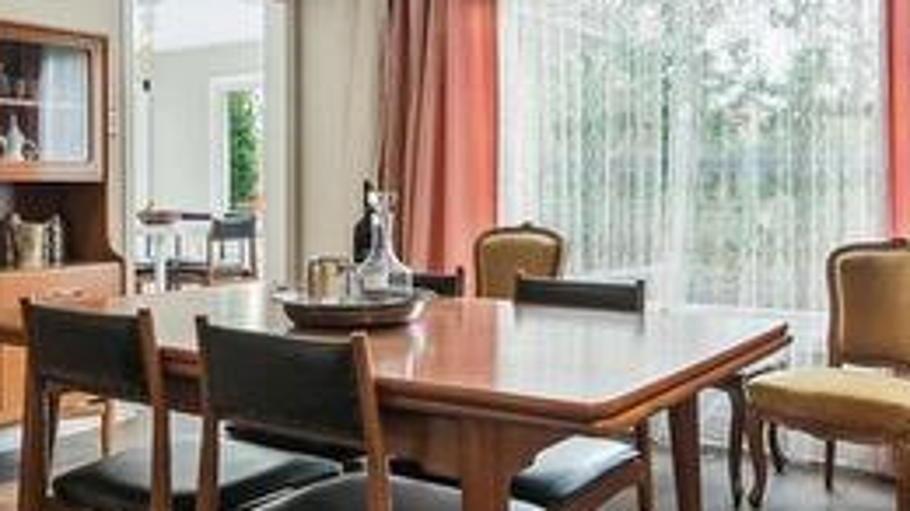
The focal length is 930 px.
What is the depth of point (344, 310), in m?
2.061
